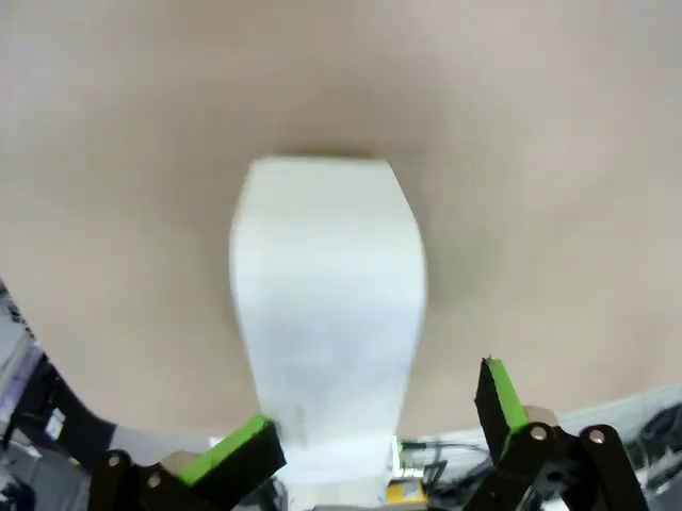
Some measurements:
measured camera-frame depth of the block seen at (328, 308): 9.9 cm
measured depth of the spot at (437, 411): 25.0 cm
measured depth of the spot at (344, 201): 11.1 cm
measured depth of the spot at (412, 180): 15.1 cm
